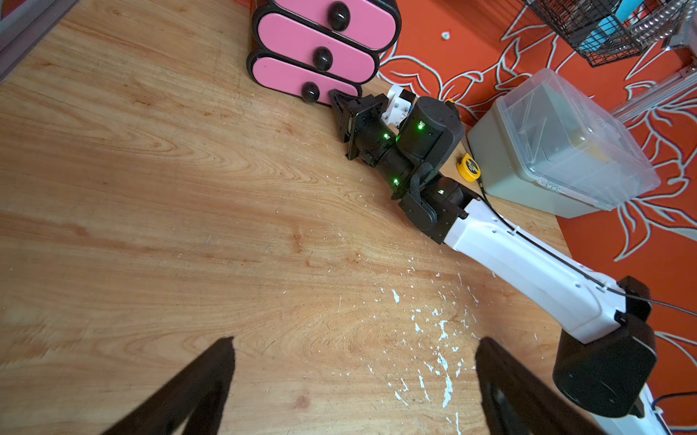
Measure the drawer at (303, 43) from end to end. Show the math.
Physical size ≈ 18.9 cm
Edge pixels: (254, 23), (376, 73)
Size in pixels = √((376 - 254)² + (73 - 23)²) = 132 px
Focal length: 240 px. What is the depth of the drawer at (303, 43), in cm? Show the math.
Distance = focal length × physical size / size in pixels = 240 × 18.9 / 132 = 34.4 cm
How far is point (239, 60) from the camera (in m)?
0.404
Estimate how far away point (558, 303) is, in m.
0.264
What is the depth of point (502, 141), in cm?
57.3
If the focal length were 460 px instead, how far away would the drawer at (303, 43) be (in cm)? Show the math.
Distance = focal length × physical size / size in pixels = 460 × 18.9 / 132 = 65.9 cm
